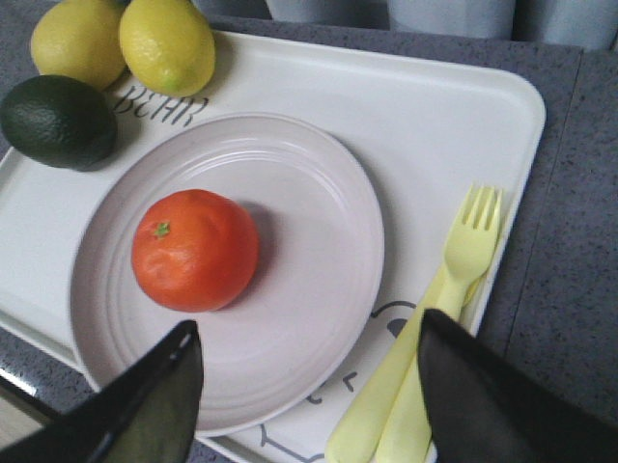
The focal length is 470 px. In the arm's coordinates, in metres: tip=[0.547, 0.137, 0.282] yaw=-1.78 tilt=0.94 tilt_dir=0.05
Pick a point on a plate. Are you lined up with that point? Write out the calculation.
Plate: at (280, 340)
Going straight down, the gripper lands at: (406, 417)
Offset right in the image ≈ -0.064 m
Offset up in the image ≈ 0.045 m
Image right, in the arm's axes = (cos(yaw), sin(yaw)) = (cos(-1.78), sin(-1.78)) = (-0.208, -0.978)
Image up, in the arm's axes = (-sin(yaw), cos(yaw)) = (0.978, -0.208)
Move = offset right × image right + offset up × image up = -0.064 × (-0.208, -0.978) + 0.045 × (0.978, -0.208) = (0.057, 0.053) m
Target = tip + move = (0.547, 0.137) + (0.057, 0.053) = (0.604, 0.190) m
Length of the move = √(0.057² + 0.053²) = 0.078 m
Lined up (within 0.02 m)? 0.078 ≥ 0.02, so no
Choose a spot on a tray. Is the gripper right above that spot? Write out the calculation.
Tray: at (432, 127)
Going straight down, the gripper lands at: (406, 417)
Offset right in the image ≈ 0.037 m
Offset up in the image ≈ 0.162 m
Image right, in the arm's axes = (cos(yaw), sin(yaw)) = (cos(-1.78), sin(-1.78)) = (-0.208, -0.978)
Image up, in the arm's axes = (-sin(yaw), cos(yaw)) = (0.978, -0.208)
Move = offset right × image right + offset up × image up = 0.037 × (-0.208, -0.978) + 0.162 × (0.978, -0.208) = (0.151, -0.070) m
Target = tip + move = (0.547, 0.137) + (0.151, -0.070) = (0.698, 0.067) m
Length of the move = √(0.151² + (-0.070)²) = 0.166 m
Lined up (within 0.02 m)? 0.166 ≥ 0.02, so no
